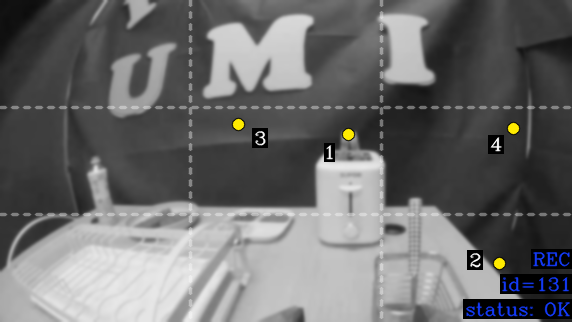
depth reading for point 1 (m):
0.532
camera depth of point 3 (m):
0.814
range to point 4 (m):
0.636
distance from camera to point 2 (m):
0.680
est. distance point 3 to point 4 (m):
0.876
